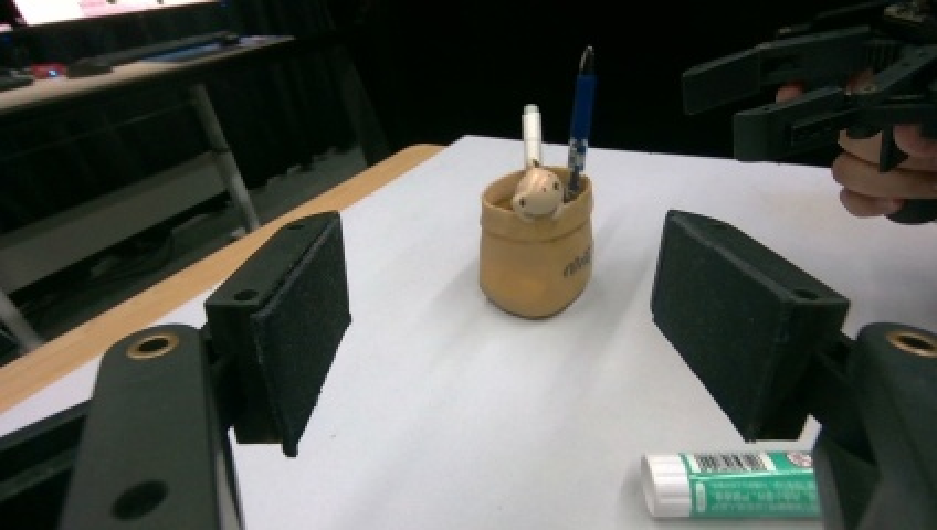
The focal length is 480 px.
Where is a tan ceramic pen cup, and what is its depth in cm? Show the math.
Location: (535, 259)
Opposite edges: (480, 244), (591, 244)
Size in pixels = 591 - 480 = 111 px
Actual size ≈ 7.3 cm
Distance = focal length * actual size / size in pixels = 480 * 7.3 / 111 = 31.6 cm
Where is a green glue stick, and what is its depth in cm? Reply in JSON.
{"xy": [701, 484], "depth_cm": 19.1}
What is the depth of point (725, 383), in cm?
8.7
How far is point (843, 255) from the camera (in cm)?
34.4
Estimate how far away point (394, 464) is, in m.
0.242
